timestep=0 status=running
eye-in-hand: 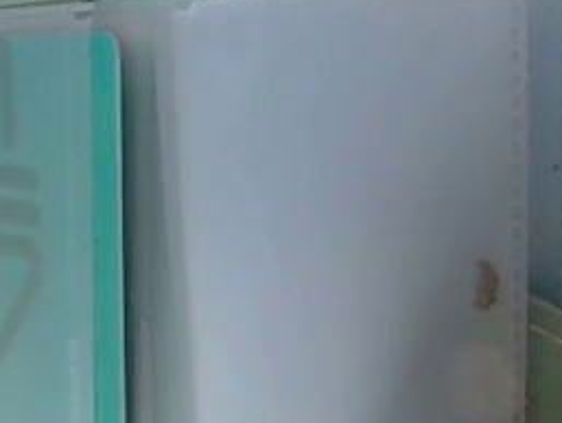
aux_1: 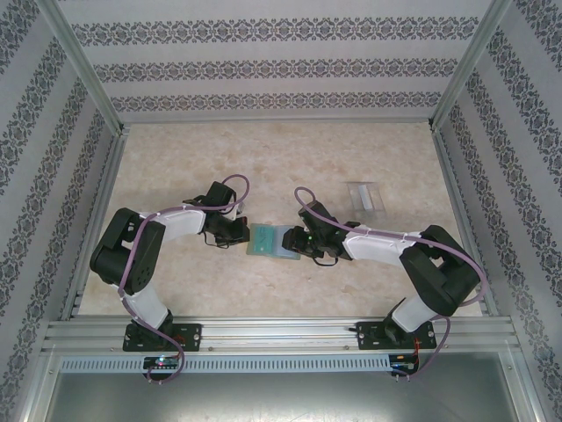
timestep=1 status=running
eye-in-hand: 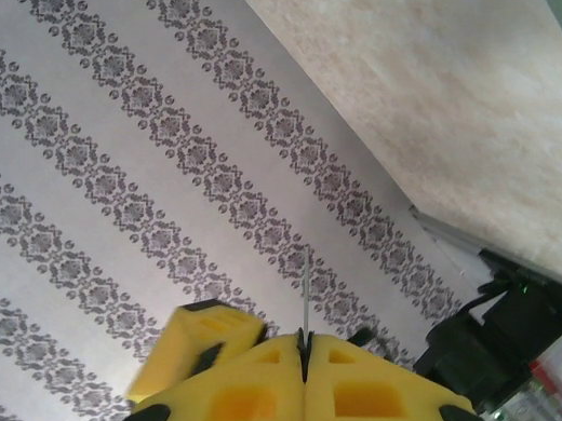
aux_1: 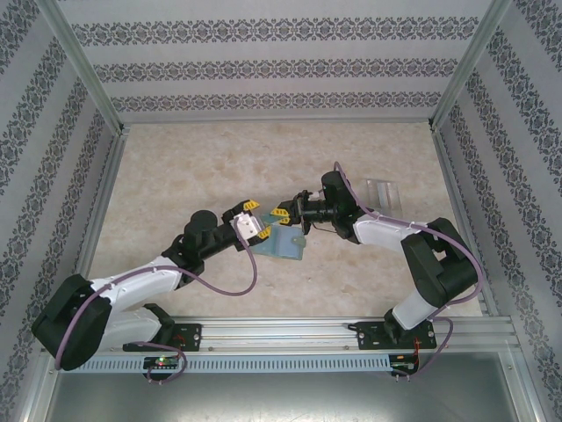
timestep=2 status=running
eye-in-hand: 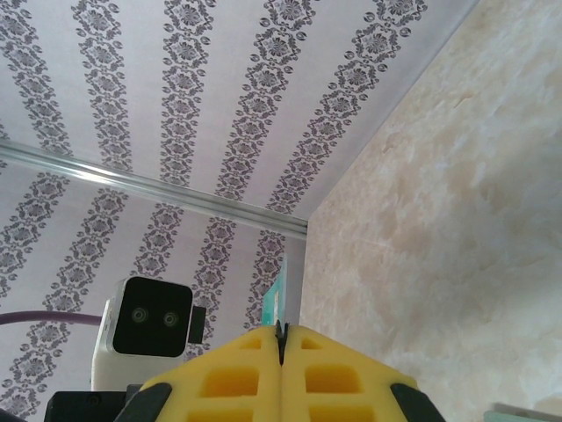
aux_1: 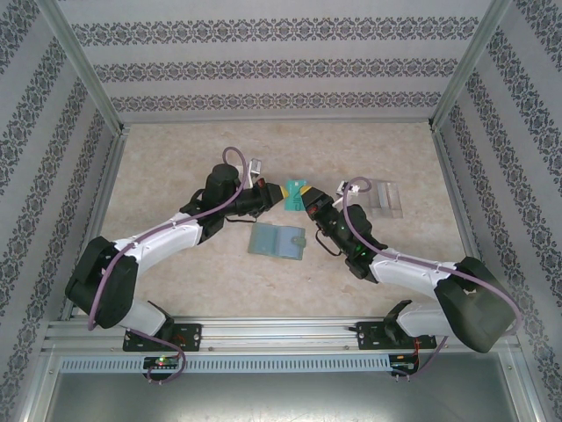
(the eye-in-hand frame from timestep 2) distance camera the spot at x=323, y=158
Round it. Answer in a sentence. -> The range from the camera to the spot at x=323, y=158 is 28 inches.
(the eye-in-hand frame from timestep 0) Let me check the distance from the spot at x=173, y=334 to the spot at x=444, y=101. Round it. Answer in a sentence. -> Measured in 3D, the distance from the spot at x=173, y=334 to the spot at x=444, y=101 is 2 inches.
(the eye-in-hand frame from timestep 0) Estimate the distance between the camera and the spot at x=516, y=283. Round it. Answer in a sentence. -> In camera coordinates, the spot at x=516, y=283 has a depth of 3 inches.
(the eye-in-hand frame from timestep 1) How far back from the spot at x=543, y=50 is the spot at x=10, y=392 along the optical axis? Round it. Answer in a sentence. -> With the spot at x=543, y=50 set to zero depth, the spot at x=10, y=392 sits at 21 inches.
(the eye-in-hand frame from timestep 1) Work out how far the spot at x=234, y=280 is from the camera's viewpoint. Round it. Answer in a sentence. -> From the lens, the spot at x=234, y=280 is about 28 inches away.
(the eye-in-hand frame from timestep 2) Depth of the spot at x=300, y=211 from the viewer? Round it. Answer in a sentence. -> The depth of the spot at x=300, y=211 is 35 inches.
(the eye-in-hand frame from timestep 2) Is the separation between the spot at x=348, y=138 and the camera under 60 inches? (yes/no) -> yes
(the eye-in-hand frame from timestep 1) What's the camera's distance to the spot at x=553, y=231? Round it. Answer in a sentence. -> Measured from the camera, the spot at x=553, y=231 is 12 inches away.
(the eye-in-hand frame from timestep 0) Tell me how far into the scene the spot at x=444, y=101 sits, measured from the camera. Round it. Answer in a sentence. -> Measured from the camera, the spot at x=444, y=101 is 4 inches away.
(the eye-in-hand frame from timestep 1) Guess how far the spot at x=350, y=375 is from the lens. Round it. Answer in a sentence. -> The depth at the spot at x=350, y=375 is 3 inches.
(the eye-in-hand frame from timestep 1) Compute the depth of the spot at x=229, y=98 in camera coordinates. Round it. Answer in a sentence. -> In camera coordinates, the spot at x=229, y=98 has a depth of 26 inches.
